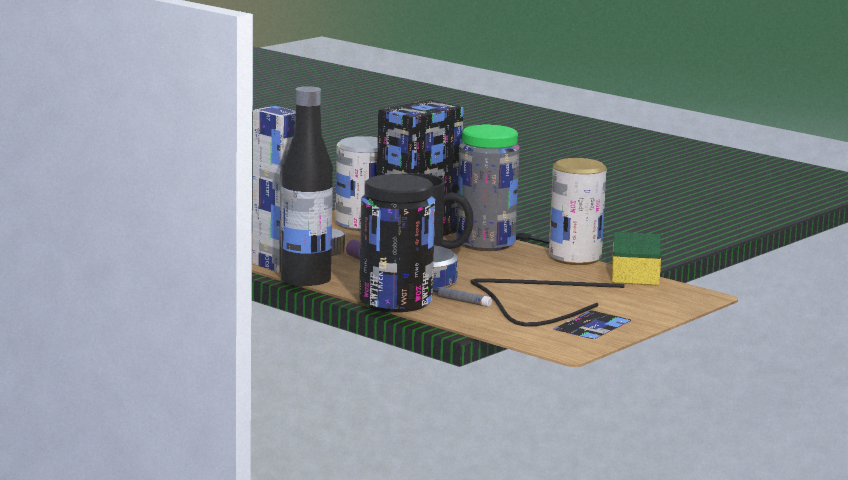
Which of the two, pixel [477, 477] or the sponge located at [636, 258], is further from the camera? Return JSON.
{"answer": "pixel [477, 477]"}

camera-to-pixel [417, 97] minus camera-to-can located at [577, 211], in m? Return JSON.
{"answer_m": 0.92}

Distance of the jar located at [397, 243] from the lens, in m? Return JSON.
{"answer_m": 2.37}

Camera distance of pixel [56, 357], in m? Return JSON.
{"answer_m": 2.21}

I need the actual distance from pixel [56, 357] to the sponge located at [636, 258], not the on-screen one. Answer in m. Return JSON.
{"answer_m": 0.72}

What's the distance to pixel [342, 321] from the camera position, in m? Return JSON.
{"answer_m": 2.42}

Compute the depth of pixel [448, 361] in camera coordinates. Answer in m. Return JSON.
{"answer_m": 2.32}

